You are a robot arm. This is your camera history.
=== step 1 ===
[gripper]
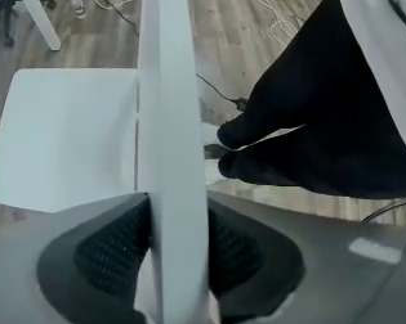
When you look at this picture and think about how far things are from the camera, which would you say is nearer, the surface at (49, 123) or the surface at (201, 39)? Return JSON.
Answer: {"value": "surface at (49, 123)"}
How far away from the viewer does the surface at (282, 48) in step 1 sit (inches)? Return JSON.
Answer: {"value_in": 46.6}
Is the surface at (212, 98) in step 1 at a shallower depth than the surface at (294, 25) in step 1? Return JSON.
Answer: {"value": true}
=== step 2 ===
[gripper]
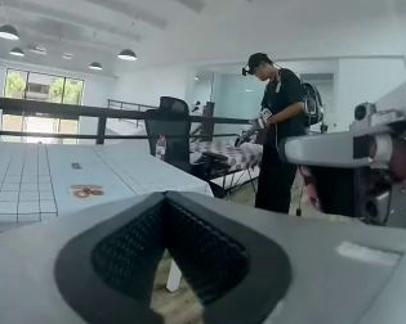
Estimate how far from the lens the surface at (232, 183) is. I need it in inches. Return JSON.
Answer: {"value_in": 114.1}
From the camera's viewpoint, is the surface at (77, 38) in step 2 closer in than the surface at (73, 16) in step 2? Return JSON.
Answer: {"value": false}
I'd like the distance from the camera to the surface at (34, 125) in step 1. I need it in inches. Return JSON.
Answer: {"value_in": 14.5}
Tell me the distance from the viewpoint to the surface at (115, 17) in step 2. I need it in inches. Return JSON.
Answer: {"value_in": 151.7}
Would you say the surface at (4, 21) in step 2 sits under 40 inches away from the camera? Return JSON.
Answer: {"value": false}
